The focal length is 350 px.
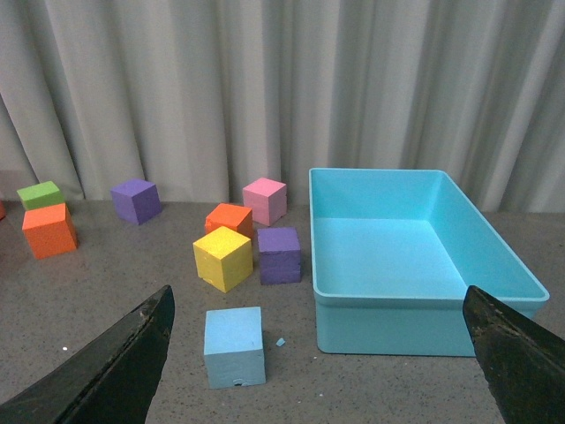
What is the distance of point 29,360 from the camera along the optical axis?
1.325 feet

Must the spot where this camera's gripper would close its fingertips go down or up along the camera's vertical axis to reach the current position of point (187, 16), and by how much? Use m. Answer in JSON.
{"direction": "up", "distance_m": 0.340}

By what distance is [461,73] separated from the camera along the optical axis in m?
0.619

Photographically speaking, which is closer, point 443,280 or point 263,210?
point 443,280

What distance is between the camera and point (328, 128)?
2.179 ft

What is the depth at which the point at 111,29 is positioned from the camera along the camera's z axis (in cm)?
58.4

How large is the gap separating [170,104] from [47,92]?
231 mm

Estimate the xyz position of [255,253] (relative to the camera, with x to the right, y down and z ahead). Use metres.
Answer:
(-0.045, 0.062, 0.576)

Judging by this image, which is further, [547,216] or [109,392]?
[547,216]

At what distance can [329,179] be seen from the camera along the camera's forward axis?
64.2 centimetres

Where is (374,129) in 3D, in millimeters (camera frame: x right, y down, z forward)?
(180, -170, 689)

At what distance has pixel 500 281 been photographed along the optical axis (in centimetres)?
42.5

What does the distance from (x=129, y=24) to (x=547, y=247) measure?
0.807m

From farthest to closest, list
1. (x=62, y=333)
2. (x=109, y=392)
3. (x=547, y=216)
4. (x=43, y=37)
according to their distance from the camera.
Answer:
(x=547, y=216) → (x=43, y=37) → (x=62, y=333) → (x=109, y=392)

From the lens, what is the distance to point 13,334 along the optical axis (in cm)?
43.7

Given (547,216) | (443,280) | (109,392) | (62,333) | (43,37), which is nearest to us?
(109,392)

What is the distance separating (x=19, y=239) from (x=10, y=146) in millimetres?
198

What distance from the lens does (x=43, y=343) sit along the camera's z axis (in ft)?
1.398

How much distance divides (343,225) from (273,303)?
0.234 m

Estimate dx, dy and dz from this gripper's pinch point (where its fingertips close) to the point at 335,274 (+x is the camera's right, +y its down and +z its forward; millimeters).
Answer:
(71, 65, 430)

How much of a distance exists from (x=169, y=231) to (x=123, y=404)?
588mm

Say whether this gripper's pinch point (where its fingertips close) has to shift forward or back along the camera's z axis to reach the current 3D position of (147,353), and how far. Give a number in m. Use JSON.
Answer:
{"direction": "back", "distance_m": 0.017}

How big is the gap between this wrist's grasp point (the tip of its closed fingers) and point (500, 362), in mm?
49

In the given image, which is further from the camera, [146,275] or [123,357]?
[146,275]

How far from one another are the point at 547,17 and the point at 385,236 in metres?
0.432

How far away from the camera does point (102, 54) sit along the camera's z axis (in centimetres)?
58.6

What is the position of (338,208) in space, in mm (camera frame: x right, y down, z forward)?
(105, -14, 666)
